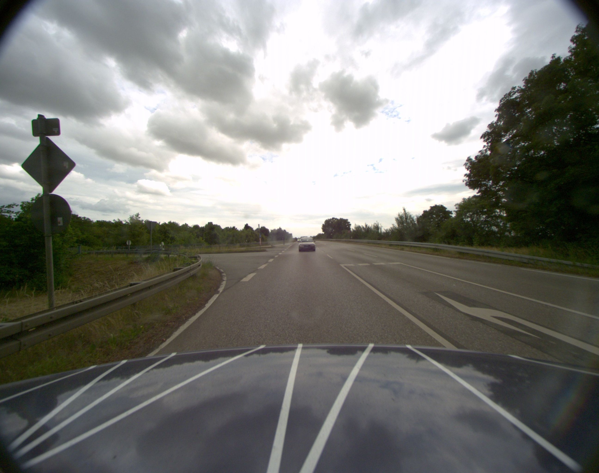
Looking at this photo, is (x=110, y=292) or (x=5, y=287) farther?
(x=5, y=287)

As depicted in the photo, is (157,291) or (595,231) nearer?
(157,291)

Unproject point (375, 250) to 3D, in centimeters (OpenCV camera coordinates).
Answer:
(730, 114, 2061)

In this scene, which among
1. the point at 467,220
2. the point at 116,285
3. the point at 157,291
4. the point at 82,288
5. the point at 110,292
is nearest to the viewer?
the point at 157,291

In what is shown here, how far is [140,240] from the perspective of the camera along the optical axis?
121ft

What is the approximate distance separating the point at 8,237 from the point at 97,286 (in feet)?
19.2

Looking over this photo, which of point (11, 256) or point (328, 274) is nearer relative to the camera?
point (328, 274)

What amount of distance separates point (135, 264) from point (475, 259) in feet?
66.9

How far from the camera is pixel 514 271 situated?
8.26 meters

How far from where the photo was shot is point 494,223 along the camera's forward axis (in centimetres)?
3593

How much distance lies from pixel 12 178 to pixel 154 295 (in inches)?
104

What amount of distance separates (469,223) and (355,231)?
67.4 ft

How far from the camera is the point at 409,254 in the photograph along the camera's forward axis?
1566cm

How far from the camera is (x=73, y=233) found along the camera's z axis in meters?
13.7

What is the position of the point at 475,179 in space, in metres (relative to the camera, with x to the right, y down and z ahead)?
(10.86, -3.67, 13.12)

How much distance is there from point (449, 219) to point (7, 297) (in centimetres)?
6006

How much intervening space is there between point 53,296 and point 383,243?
26453 mm

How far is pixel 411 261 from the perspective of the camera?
481 inches

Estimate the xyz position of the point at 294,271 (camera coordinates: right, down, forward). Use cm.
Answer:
(-27, 156, 1021)

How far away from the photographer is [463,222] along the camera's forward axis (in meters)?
40.0

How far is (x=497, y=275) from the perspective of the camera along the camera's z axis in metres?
7.75

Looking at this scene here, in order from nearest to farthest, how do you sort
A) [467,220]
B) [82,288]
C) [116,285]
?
[116,285], [82,288], [467,220]

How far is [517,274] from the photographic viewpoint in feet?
25.2
